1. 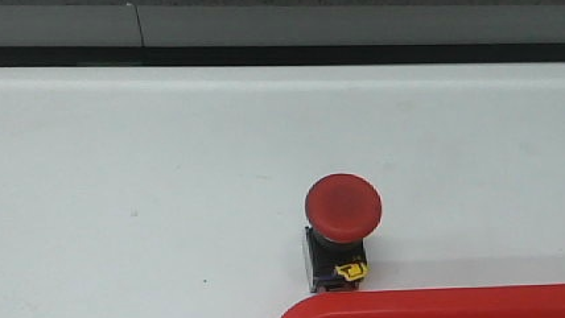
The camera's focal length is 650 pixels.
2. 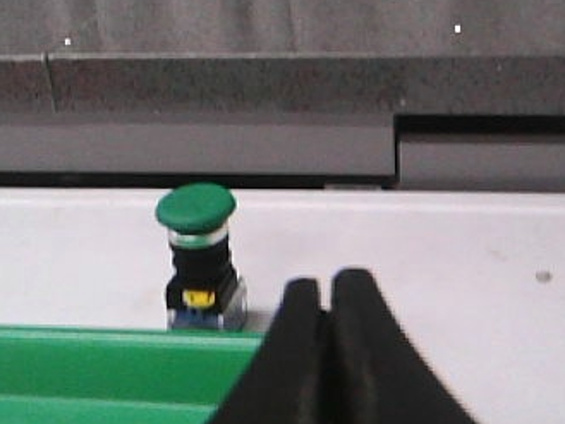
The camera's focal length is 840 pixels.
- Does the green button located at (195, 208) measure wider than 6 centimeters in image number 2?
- Nope.
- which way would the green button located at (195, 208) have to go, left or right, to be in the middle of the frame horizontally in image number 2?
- Right.
